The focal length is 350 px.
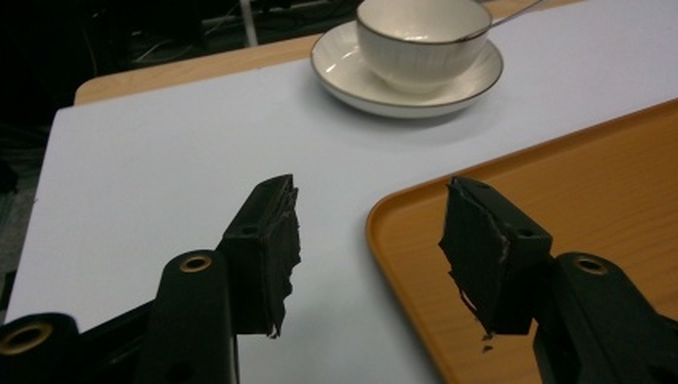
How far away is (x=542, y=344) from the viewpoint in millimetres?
71

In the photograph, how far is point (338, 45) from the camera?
0.36 m

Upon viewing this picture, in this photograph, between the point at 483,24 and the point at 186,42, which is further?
the point at 186,42

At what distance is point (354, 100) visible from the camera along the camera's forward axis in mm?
288

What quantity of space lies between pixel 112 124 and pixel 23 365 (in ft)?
1.06

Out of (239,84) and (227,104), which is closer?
(227,104)

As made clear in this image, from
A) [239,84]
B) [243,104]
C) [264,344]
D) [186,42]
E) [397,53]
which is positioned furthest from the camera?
[186,42]

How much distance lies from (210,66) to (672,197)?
1.513 feet

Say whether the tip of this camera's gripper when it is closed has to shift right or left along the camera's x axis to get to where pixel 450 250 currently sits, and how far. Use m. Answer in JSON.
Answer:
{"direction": "right", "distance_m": 0.023}

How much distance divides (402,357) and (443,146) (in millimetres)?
174

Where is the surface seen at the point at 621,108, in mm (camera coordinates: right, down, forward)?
(264, -78, 319)

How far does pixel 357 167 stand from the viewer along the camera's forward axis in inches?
10.74

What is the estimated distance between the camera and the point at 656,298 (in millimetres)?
195

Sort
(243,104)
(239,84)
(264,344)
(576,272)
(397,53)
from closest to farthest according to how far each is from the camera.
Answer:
(576,272), (264,344), (397,53), (243,104), (239,84)

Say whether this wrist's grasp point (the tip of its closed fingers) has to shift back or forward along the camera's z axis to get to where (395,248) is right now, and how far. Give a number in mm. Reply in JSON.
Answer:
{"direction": "forward", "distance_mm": 105}

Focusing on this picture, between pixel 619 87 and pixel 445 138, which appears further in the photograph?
pixel 619 87

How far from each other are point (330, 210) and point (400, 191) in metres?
0.05

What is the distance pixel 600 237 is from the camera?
0.22 m

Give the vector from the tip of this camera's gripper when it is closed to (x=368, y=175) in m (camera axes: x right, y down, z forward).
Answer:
(0.013, -0.019, 0.155)

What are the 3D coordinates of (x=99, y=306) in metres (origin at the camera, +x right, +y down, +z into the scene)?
(-0.138, 0.067, 0.199)

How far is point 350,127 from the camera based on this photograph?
30.7 centimetres

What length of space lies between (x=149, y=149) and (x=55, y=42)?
1.11 metres

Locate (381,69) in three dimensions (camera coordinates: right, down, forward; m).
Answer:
(0.038, -0.105, 0.297)

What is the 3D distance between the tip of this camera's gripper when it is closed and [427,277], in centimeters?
11.1

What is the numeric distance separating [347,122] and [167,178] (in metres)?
0.16

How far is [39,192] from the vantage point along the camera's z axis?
0.851ft

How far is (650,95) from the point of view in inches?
13.12
